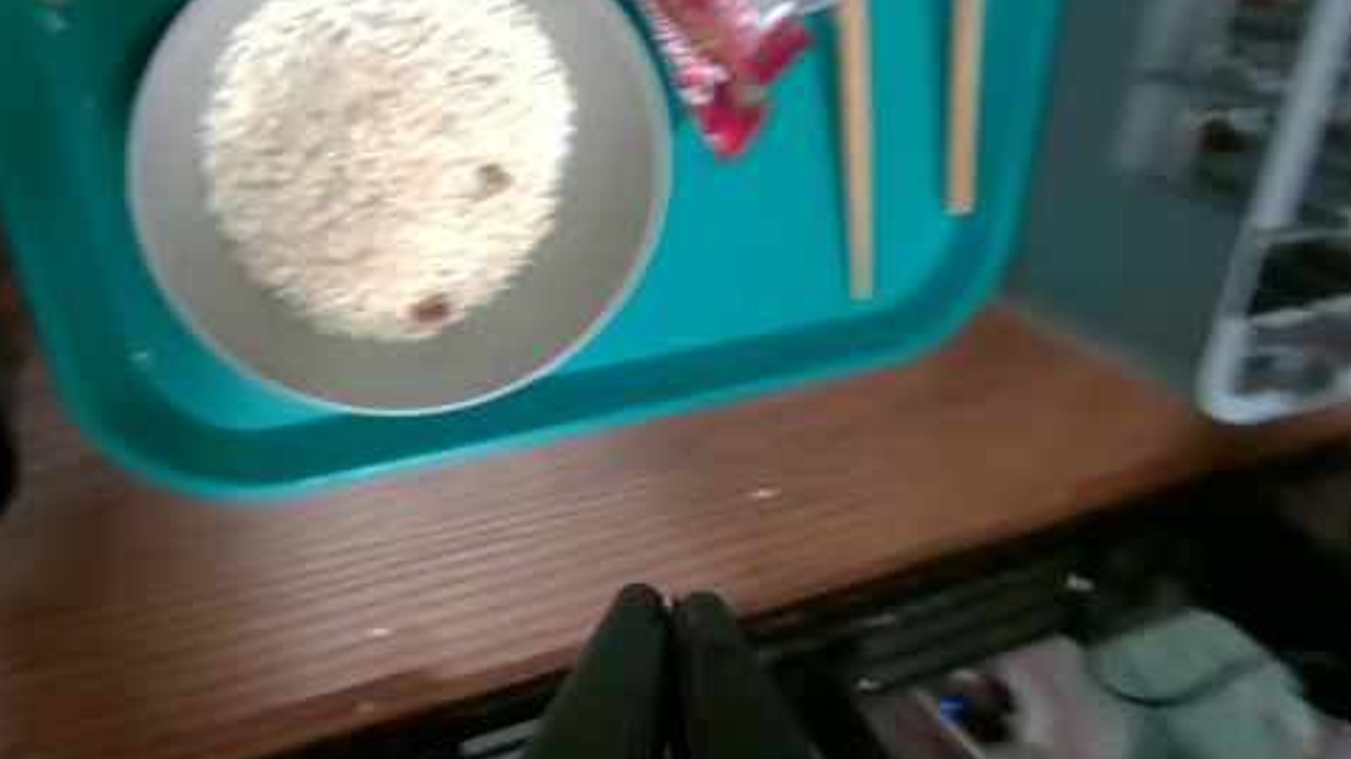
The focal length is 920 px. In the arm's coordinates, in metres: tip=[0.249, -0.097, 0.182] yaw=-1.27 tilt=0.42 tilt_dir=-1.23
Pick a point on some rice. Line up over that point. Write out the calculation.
Rice: at (389, 120)
Spot straight below the gripper: (399, 172)
Error right in the image ≈ 0.000 m
Error up in the image ≈ 0.013 m
Image right, in the arm's axes = (cos(yaw), sin(yaw)) = (cos(-1.27), sin(-1.27)) = (0.296, -0.955)
Image up, in the arm's axes = (-sin(yaw), cos(yaw)) = (0.955, 0.296)
Move = error right × image right + error up × image up = 0.000 × (0.296, -0.955) + 0.013 × (0.955, 0.296) = (0.012, 0.004) m
Goal = tip + move = (0.249, -0.097) + (0.012, 0.004) = (0.261, -0.093) m
Distance to move = √(0.012² + 0.004²) = 0.013 m
Lined up already (within 0.02 m)? 0.013 < 0.02, so yes
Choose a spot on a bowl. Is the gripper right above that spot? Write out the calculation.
Bowl: at (494, 352)
Spot straight below the gripper: (399, 172)
Error right in the image ≈ 0.017 m
Error up in the image ≈ -0.046 m
Image right, in the arm's axes = (cos(yaw), sin(yaw)) = (cos(-1.27), sin(-1.27)) = (0.296, -0.955)
Image up, in the arm's axes = (-sin(yaw), cos(yaw)) = (0.955, 0.296)
Move = error right × image right + error up × image up = 0.017 × (0.296, -0.955) + (-0.046) × (0.955, 0.296) = (-0.039, -0.030) m
Goal = tip + move = (0.249, -0.097) + (-0.039, -0.030) = (0.210, -0.127) m
Distance to move = √((-0.039)² + (-0.030)²) = 0.049 m
Lined up (within 0.02 m)? 0.049 ≥ 0.02, so no
